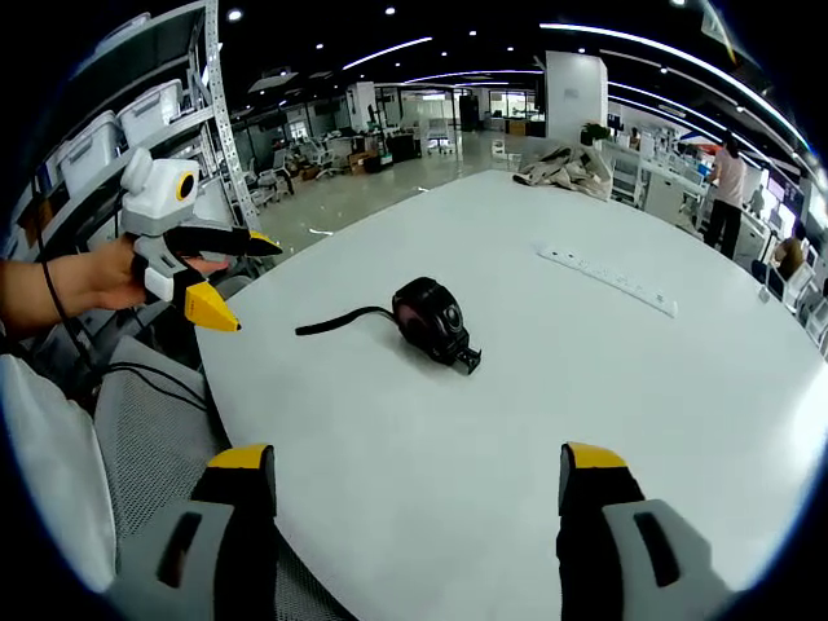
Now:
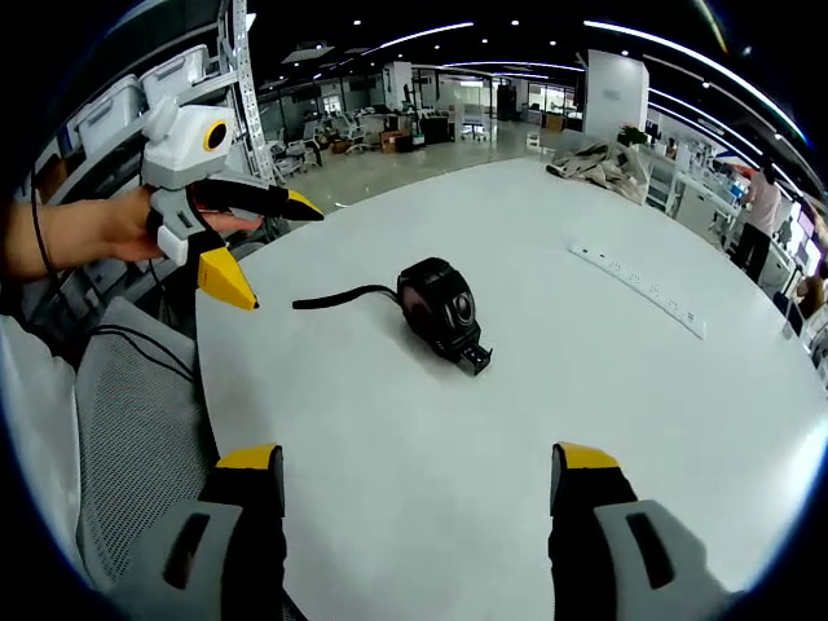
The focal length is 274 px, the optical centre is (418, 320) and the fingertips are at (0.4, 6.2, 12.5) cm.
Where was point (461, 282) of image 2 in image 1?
[448, 296]
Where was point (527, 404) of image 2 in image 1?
[517, 395]
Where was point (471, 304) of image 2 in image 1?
[459, 314]
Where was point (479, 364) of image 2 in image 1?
[471, 364]
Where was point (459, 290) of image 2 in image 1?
[448, 303]
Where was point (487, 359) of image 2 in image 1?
[477, 359]
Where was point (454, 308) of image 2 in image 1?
[445, 318]
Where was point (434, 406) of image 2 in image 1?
[436, 405]
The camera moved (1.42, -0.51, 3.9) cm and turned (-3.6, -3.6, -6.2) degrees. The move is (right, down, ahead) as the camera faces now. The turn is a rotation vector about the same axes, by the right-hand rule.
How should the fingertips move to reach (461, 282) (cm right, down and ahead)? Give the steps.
Match in image 1: (448, 296)
Lens distortion: small
With the camera's turn undone = (448, 296) rotated by (3.6, 3.6, 6.2) degrees = (469, 283)
Parallax in x = 469 - 461 = 8 px, too small to triangulate
Estimated depth ~ 24.7 cm
Right of the camera = (x - centre x) * depth / focal length = (461 - 418) * 24.7 / 274 = 3.9 cm
Down from the camera = (y - centre y) * depth / focal length = (282 - 320) * 24.7 / 274 = -3.4 cm
From the fingertips = (right, down, depth) - fingertips = (3.9, -3.4, 24.7) - (0.4, 6.2, 12.5) = (3.5, -9.6, 12.2) cm
Would the fingertips close on that exact spot? no
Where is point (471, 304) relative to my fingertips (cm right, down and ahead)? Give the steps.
Match in image 1: (459, 314)
Lens distortion: small
With the camera's turn undone = (459, 314) rotated by (3.6, 3.6, 6.2) degrees = (478, 302)
Parallax in x = 478 - 471 = 7 px, too small to triangulate
Estimated depth ~ 24.8 cm
Right of the camera = (x - centre x) * depth / focal length = (471 - 418) * 24.8 / 274 = 4.8 cm
Down from the camera = (y - centre y) * depth / focal length = (304 - 320) * 24.8 / 274 = -1.4 cm
From the fingertips = (right, down, depth) - fingertips = (4.8, -1.4, 24.8) - (0.4, 6.2, 12.5) = (4.4, -7.6, 12.3) cm
Would the fingertips close on that exact spot? no
